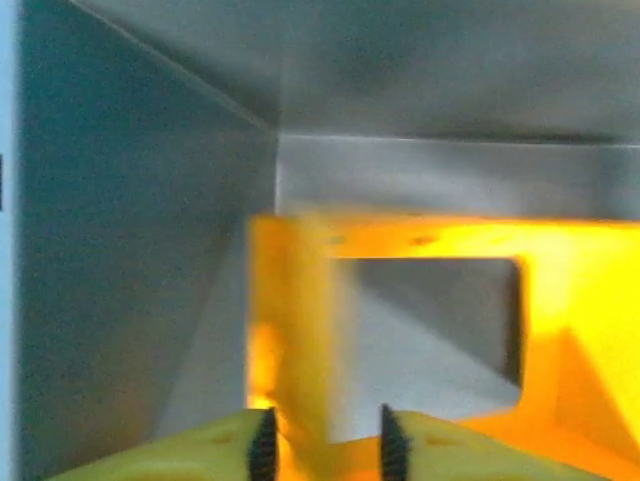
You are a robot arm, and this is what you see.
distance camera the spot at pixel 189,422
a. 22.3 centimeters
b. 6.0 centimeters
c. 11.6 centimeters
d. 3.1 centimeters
c
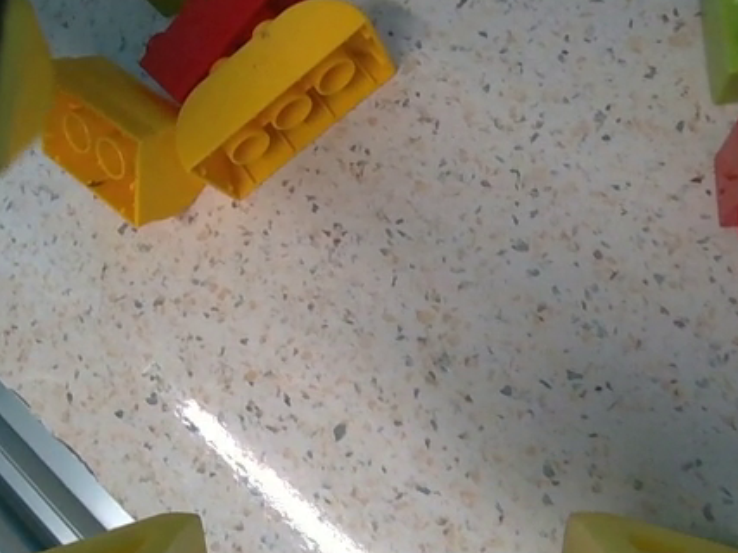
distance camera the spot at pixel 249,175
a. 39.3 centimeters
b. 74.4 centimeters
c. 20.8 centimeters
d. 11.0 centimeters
c
